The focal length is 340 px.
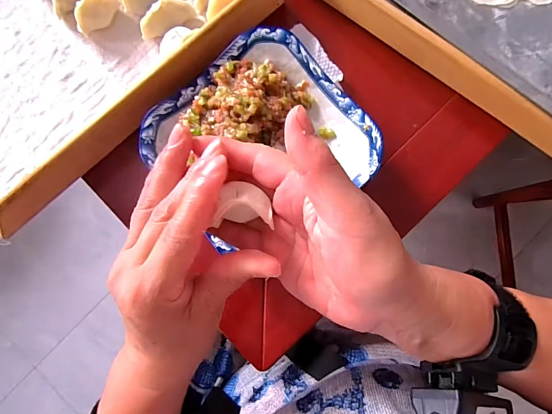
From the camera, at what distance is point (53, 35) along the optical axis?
0.391m

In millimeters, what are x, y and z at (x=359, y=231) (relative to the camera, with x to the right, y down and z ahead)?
(41, 12, 161)

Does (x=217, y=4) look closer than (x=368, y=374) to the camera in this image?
No

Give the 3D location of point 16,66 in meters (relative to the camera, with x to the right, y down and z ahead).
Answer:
(-0.277, -0.150, 0.393)

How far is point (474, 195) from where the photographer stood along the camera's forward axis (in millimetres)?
975

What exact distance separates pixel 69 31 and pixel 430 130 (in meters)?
0.395

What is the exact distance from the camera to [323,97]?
0.333 meters

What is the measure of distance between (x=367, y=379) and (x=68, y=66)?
427 mm

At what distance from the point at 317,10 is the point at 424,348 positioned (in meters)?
0.342

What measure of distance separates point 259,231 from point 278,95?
0.519ft

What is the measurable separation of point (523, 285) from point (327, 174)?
1127 mm

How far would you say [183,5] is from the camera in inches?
14.10

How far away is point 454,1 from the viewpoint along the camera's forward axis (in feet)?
1.137

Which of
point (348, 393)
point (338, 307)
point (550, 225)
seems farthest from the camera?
point (550, 225)

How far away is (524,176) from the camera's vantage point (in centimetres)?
88.0

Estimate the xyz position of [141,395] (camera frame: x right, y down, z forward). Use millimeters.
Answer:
(-88, 124, 225)

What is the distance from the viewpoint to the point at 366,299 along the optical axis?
17.2cm

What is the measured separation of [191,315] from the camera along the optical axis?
0.678ft

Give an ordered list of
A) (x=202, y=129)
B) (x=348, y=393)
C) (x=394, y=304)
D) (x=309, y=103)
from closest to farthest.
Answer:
(x=394, y=304), (x=348, y=393), (x=202, y=129), (x=309, y=103)

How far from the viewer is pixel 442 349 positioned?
193 millimetres

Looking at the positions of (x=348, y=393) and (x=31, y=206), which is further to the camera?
(x=31, y=206)

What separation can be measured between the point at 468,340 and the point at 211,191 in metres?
0.167

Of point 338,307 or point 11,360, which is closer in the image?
point 338,307
